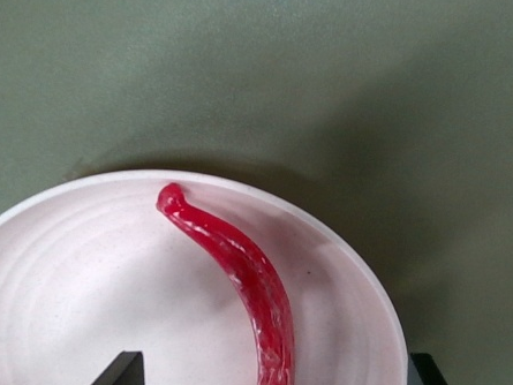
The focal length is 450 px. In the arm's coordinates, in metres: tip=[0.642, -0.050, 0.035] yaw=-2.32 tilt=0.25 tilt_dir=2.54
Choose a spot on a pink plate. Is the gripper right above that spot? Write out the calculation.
Pink plate: pixel (38, 281)
Where the gripper would land: (278, 328)
Offset right in the image ≈ -0.101 m
Offset up in the image ≈ 0.018 m
Image right, in the arm's axes = (cos(yaw), sin(yaw)) = (cos(-2.32), sin(-2.32)) = (-0.681, -0.732)
Image up, in the arm's axes = (-sin(yaw), cos(yaw)) = (0.732, -0.681)
Move = offset right × image right + offset up × image up = -0.101 × (-0.681, -0.732) + 0.018 × (0.732, -0.681) = (0.082, 0.062) m
Target = tip + move = (0.642, -0.050) + (0.082, 0.062) = (0.724, 0.012) m
Distance to move = √(0.082² + 0.062²) = 0.103 m
Lined up (within 0.02 m)? 0.103 ≥ 0.02, so no
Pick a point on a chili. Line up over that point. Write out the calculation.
Chili: pixel (271, 318)
Where the gripper would land: (278, 328)
Offset right in the image ≈ -0.002 m
Offset up in the image ≈ 0.005 m
Image right, in the arm's axes = (cos(yaw), sin(yaw)) = (cos(-2.32), sin(-2.32)) = (-0.681, -0.732)
Image up, in the arm's axes = (-sin(yaw), cos(yaw)) = (0.732, -0.681)
Move = offset right × image right + offset up × image up = -0.002 × (-0.681, -0.732) + 0.005 × (0.732, -0.681) = (0.005, -0.002) m
Target = tip + move = (0.642, -0.050) + (0.005, -0.002) = (0.647, -0.052) m
Distance to move = √(0.005² + (-0.002)²) = 0.005 m
Lined up before the move (within 0.02 m)? 0.005 < 0.02, so yes
